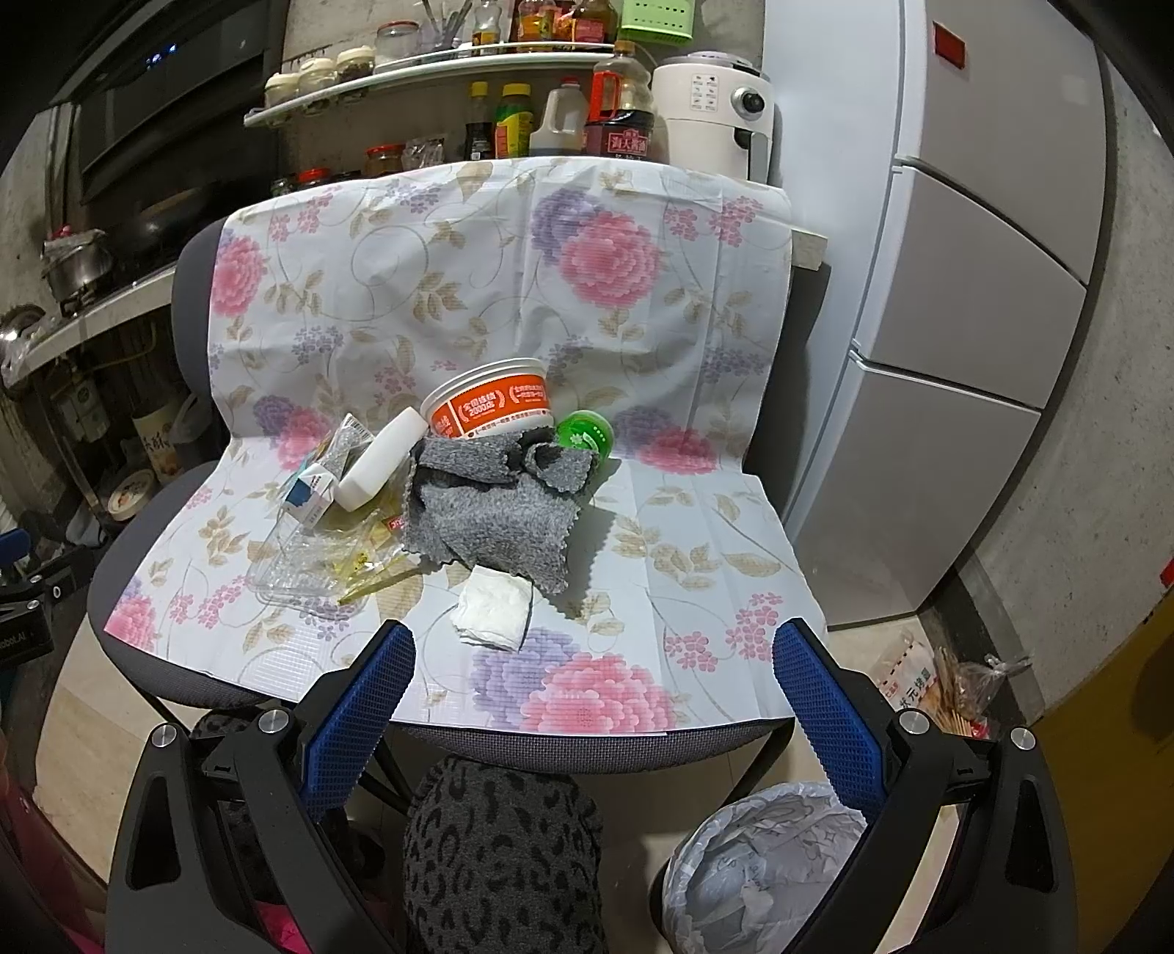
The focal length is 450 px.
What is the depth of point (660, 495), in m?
0.499
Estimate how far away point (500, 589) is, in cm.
36.4
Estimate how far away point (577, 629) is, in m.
0.355
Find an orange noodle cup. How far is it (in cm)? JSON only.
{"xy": [489, 407], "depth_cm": 41.2}
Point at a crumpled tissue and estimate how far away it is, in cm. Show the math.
Position in the image: (494, 609)
Opposite edges: (458, 600), (530, 621)
Apparent size = sqrt((530 - 458)**2 + (621 - 600)**2) = 75 px
Real size ~ 6.1 cm
Distance from the camera = focal length * real size / apparent size = 450 * 6.1 / 75 = 36.6 cm
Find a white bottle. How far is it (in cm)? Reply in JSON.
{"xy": [382, 459], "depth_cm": 38.3}
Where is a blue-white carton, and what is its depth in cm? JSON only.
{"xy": [312, 495], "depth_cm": 35.8}
